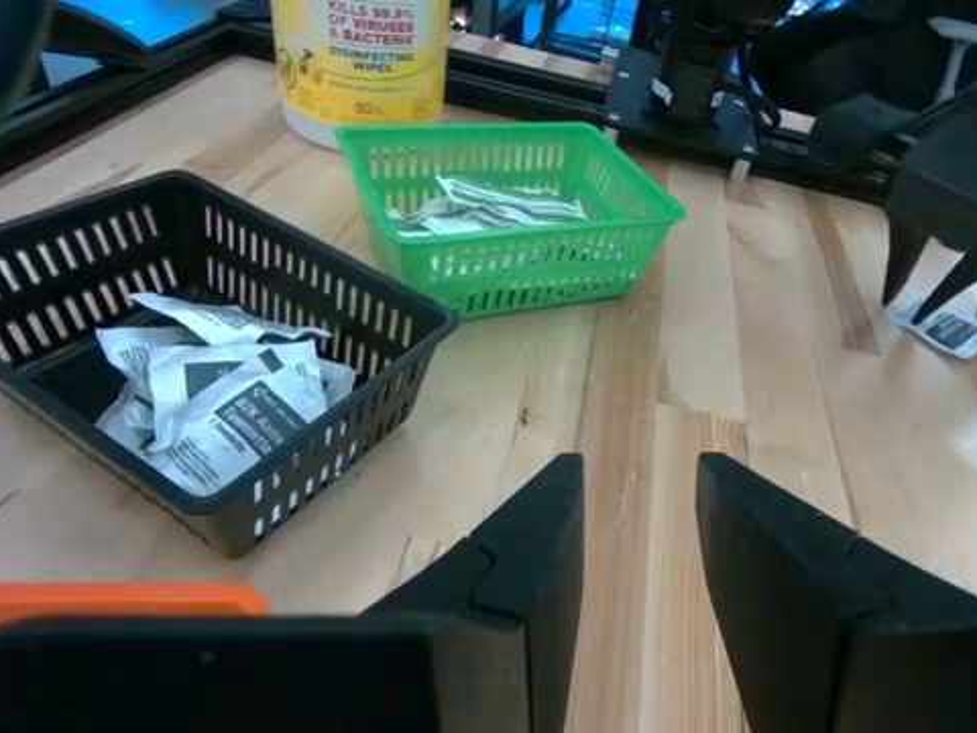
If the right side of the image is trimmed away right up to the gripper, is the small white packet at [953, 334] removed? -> Yes.
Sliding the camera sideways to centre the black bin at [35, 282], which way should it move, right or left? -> Left.
